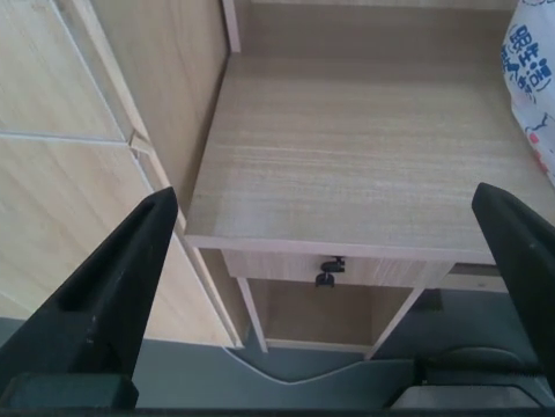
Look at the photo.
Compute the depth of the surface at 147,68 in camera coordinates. Roughly 31.9 cm.
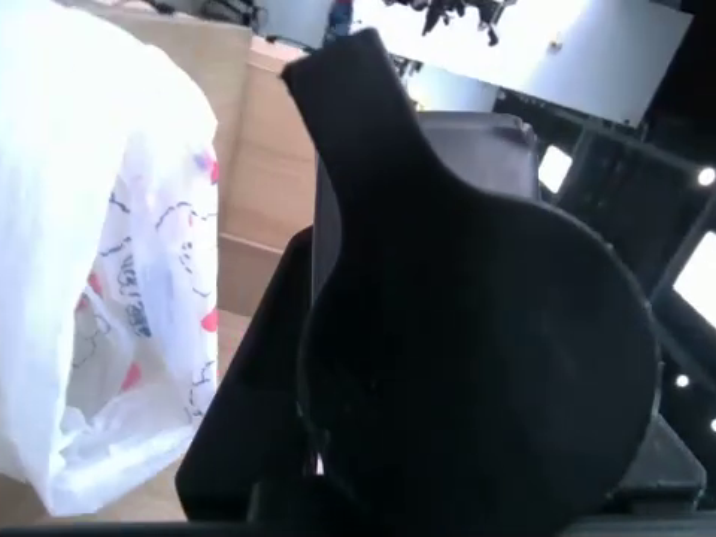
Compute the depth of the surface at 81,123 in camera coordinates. Roughly 22.7 cm.
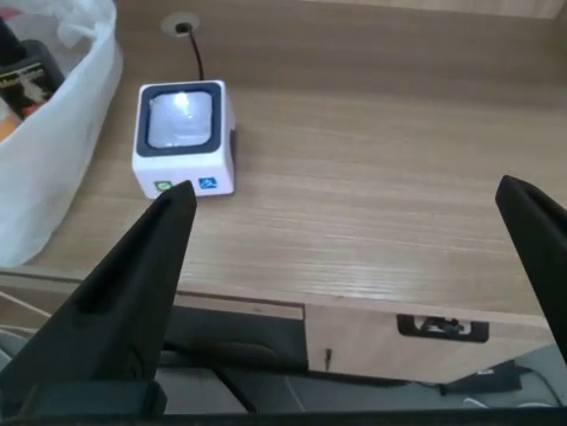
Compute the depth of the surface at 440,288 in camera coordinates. Roughly 35.4 cm.
